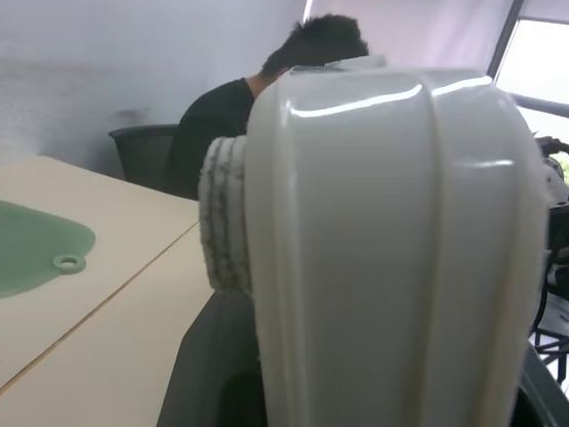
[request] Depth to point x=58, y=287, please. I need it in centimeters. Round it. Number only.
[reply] 43
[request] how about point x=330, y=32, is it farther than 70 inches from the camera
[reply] No.
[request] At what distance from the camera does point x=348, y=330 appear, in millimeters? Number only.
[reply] 57
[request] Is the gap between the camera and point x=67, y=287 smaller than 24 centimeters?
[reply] No.
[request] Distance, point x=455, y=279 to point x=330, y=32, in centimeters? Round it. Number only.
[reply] 89
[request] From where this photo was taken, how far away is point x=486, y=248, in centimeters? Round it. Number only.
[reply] 5
